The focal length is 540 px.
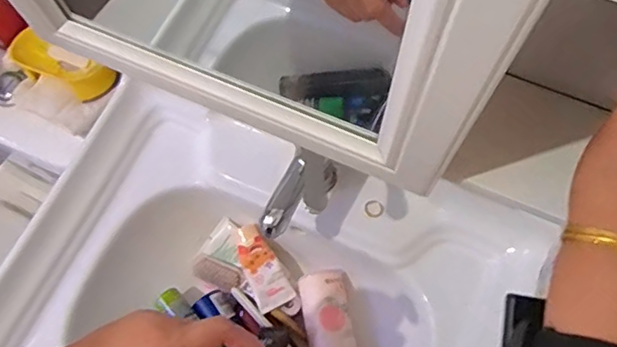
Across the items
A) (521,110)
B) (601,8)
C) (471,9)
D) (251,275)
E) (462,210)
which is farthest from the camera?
(251,275)

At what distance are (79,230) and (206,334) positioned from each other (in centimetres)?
40.3

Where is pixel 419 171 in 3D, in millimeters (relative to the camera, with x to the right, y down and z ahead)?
(77, -2, 371)

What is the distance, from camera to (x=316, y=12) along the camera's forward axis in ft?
2.731

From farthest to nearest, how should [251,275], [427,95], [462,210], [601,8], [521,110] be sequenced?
[251,275]
[462,210]
[521,110]
[601,8]
[427,95]

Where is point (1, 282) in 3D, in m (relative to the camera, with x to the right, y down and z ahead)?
(-0.377, 0.133, 0.688)

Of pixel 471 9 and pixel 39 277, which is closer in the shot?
pixel 471 9

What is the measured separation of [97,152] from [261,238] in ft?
0.823

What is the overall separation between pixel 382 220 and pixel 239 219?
0.225 meters

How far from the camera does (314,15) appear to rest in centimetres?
83.3

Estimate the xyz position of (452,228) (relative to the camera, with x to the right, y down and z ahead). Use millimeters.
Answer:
(184, 69, 690)

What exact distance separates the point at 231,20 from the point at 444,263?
48.1cm

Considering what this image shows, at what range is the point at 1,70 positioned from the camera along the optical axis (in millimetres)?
832

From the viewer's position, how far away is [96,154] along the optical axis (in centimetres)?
73.3

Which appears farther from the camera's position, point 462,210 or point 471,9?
point 462,210

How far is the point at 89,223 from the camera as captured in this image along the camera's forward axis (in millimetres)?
729

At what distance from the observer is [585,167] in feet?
0.959

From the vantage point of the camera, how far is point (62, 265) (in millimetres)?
715

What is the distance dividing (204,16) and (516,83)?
0.547 meters

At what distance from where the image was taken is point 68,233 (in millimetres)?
720

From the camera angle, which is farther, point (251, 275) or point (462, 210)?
point (251, 275)

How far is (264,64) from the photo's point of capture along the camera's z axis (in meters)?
0.850

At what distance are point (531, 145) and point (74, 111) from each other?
2.031 feet
